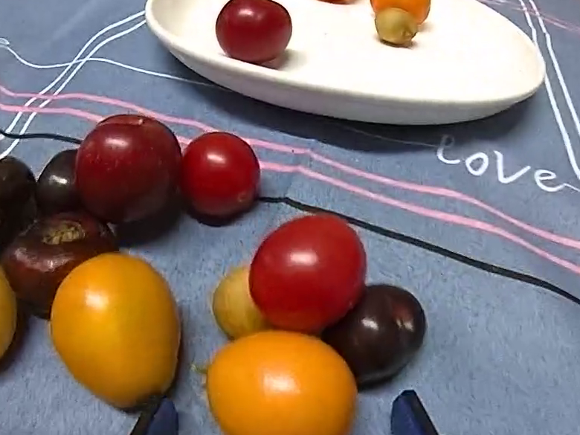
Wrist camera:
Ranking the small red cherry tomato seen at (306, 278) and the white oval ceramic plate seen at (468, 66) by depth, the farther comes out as the white oval ceramic plate.
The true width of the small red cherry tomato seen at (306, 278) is 3.0 cm.
